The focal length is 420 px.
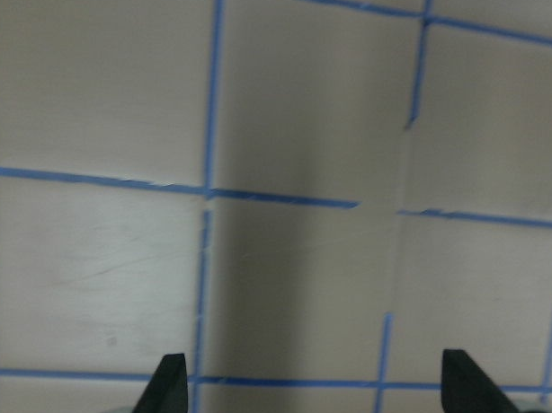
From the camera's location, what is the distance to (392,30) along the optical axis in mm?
487

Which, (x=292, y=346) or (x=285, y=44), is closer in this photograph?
(x=285, y=44)

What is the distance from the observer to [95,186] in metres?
0.472

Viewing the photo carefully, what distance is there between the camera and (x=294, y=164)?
19.76 inches

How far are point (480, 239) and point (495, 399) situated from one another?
46.3cm

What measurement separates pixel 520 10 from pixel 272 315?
1.547 ft

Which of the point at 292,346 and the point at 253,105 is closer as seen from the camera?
the point at 253,105

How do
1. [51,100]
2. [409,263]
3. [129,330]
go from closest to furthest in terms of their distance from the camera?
[51,100] < [129,330] < [409,263]

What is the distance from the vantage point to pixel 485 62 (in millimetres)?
499

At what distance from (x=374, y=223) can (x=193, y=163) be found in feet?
0.758

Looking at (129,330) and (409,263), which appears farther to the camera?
(409,263)

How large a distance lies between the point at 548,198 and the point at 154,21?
52.4 centimetres

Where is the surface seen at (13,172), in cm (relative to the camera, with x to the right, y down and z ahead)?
(-28.9, -3.7, 46.0)

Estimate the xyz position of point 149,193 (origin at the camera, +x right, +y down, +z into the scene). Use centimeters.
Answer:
(-14.6, -1.5, 48.2)

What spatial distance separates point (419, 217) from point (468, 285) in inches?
4.50

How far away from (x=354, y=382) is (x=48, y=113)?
19.40 inches

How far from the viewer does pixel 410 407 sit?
553 millimetres

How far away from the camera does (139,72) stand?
467 mm

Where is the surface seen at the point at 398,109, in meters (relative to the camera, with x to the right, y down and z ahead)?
(0.147, -0.117, 0.501)

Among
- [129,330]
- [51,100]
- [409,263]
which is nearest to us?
[51,100]

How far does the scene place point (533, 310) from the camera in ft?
1.800

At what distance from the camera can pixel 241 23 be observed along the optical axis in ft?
1.559

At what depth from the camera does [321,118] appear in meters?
0.496
